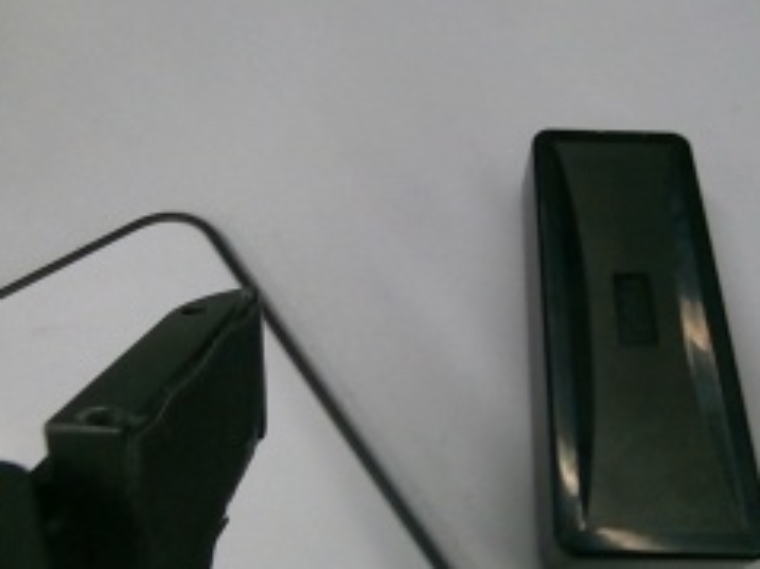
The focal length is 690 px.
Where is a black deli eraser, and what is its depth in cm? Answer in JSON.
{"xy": [653, 513], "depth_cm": 15.7}
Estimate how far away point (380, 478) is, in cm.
18.3
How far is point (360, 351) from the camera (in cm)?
20.5
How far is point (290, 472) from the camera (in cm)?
18.4
